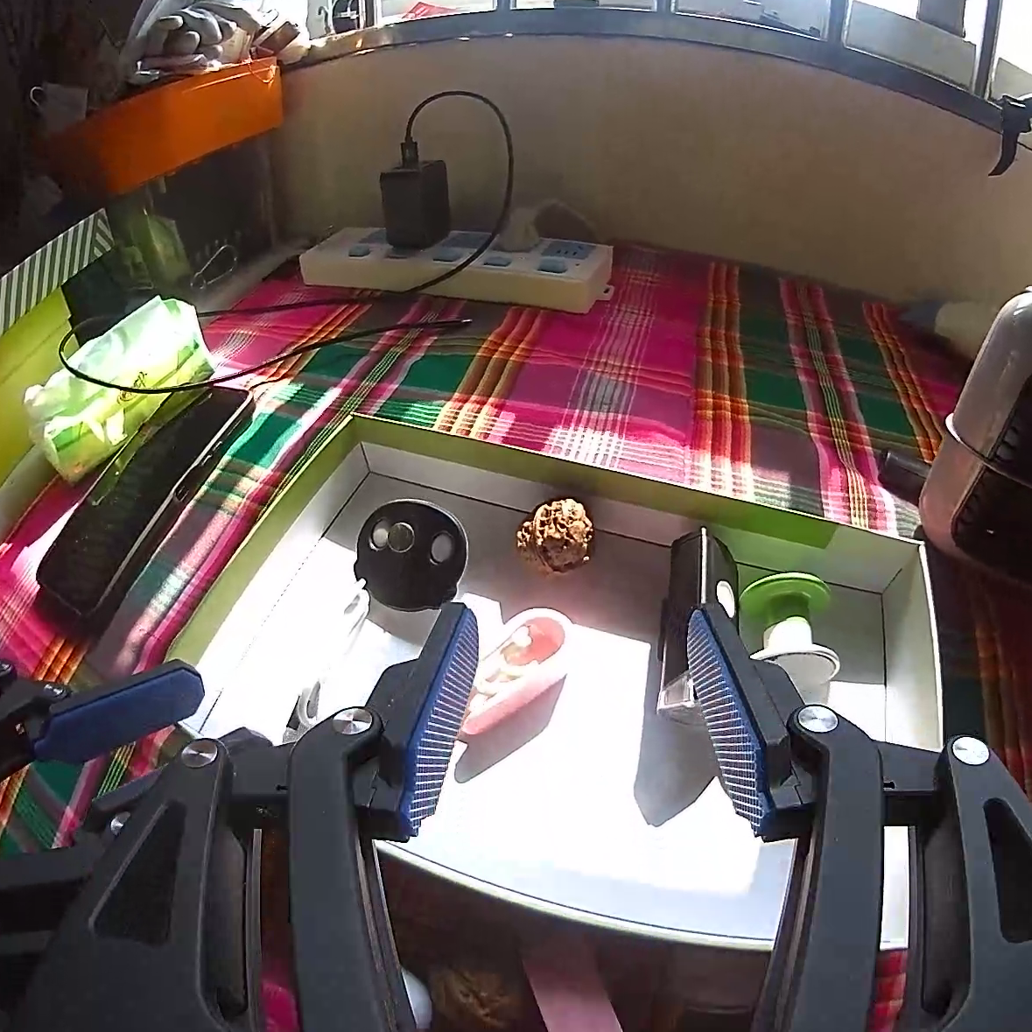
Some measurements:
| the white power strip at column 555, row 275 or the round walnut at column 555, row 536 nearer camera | The round walnut. |
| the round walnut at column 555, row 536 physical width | 2.7 cm. |
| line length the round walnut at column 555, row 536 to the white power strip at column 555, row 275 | 22.5 cm. |
